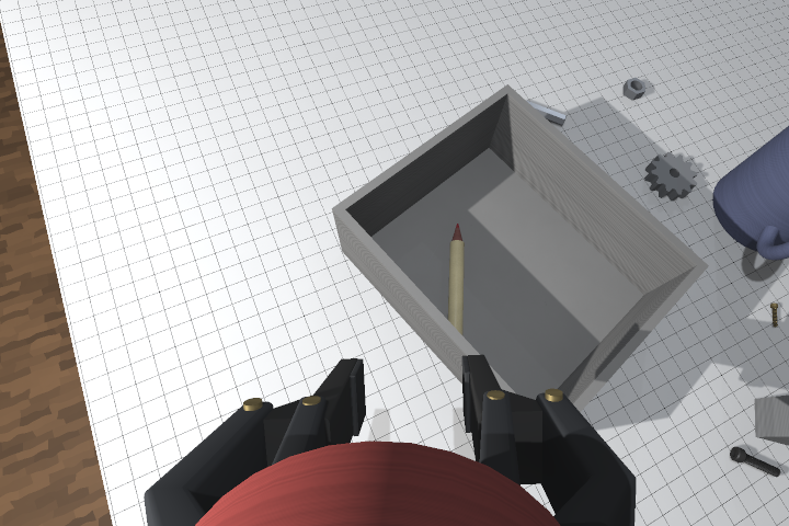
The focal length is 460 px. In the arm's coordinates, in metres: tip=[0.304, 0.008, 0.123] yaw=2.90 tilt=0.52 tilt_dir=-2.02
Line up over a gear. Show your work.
Gear: pixel (671, 176)
Spot straight below the gripper: (402, 408)
Gap right in the picture: about 0.212 m
Gap up in the picture: about 0.169 m
Picture right, in the arm's axes = (cos(yaw), sin(yaw)) = (cos(2.90), sin(2.90)) = (-0.971, 0.239)
Picture up, in the arm's axes = (-sin(yaw), cos(yaw)) = (-0.239, -0.971)
Move = gap right * picture right + gap up * picture up = 0.212 * (-0.971, 0.239) + 0.169 * (-0.239, -0.971) = (-0.246, -0.113) m
New position = tip + move = (0.304, 0.008) + (-0.246, -0.113) = (0.058, -0.105) m
Length of the move = sqrt((-0.246)^2 + (-0.113)^2) = 0.271 m
Lined up before moving (within 0.02 m)? 0.271 >= 0.02, so no
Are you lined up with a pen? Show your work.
Pen: pixel (456, 281)
Spot straight below the gripper: (402, 408)
Gap right in the picture: about 0.036 m
Gap up in the picture: about 0.080 m
Picture right, in the arm's axes = (cos(yaw), sin(yaw)) = (cos(2.90), sin(2.90)) = (-0.971, 0.239)
Picture up, in the arm's axes = (-sin(yaw), cos(yaw)) = (-0.239, -0.971)
Move = gap right * picture right + gap up * picture up = 0.036 * (-0.971, 0.239) + 0.080 * (-0.239, -0.971) = (-0.054, -0.069) m
New position = tip + move = (0.304, 0.008) + (-0.054, -0.069) = (0.250, -0.061) m
Length of the move = sqrt((-0.054)^2 + (-0.069)^2) = 0.088 m
Lined up (within 0.02 m)? 0.088 >= 0.02, so no
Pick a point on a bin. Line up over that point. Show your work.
Bin: pixel (525, 251)
Spot straight below the gripper: (402, 408)
Gap right in the picture: about 0.089 m
Gap up in the picture: about 0.105 m
Picture right, in the arm's axes = (cos(yaw), sin(yaw)) = (cos(2.90), sin(2.90)) = (-0.971, 0.239)
Picture up, in the arm's axes = (-sin(yaw), cos(yaw)) = (-0.239, -0.971)
Move = gap right * picture right + gap up * picture up = 0.089 * (-0.971, 0.239) + 0.105 * (-0.239, -0.971) = (-0.112, -0.081) m
New position = tip + move = (0.304, 0.008) + (-0.112, -0.081) = (0.192, -0.073) m
Length of the move = sqrt((-0.112)^2 + (-0.081)^2) = 0.138 m
Lined up before moving (within 0.02 m)? 0.138 >= 0.02, so no
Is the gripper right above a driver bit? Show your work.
Driver bit: pixel (549, 114)
Spot straight below the gripper: (402, 408)
Gap right in the picture: about 0.121 m
Gap up in the picture: about 0.225 m
Picture right, in the arm's axes = (cos(yaw), sin(yaw)) = (cos(2.90), sin(2.90)) = (-0.971, 0.239)
Picture up, in the arm's axes = (-sin(yaw), cos(yaw)) = (-0.239, -0.971)
Move = gap right * picture right + gap up * picture up = 0.121 * (-0.971, 0.239) + 0.225 * (-0.239, -0.971) = (-0.171, -0.190) m
New position = tip + move = (0.304, 0.008) + (-0.171, -0.190) = (0.133, -0.182) m
Length of the move = sqrt((-0.171)^2 + (-0.190)^2) = 0.256 m
Lined up (within 0.02 m)? 0.256 >= 0.02, so no
